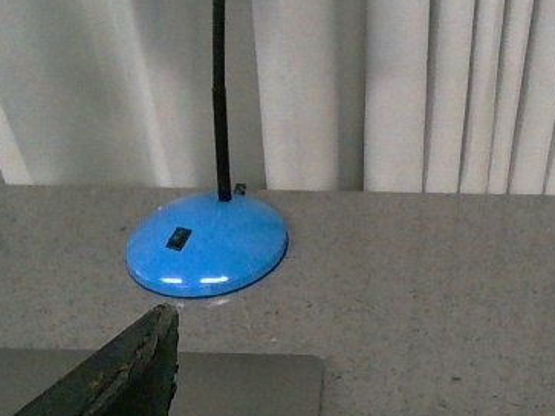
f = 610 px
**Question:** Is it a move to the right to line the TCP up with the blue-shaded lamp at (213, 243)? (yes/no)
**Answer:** no

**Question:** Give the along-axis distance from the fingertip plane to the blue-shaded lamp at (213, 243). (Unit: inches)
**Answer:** 13.4 in

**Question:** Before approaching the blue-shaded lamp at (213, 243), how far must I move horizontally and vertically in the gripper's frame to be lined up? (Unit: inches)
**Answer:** 5.5 in to the left; 9.0 in down

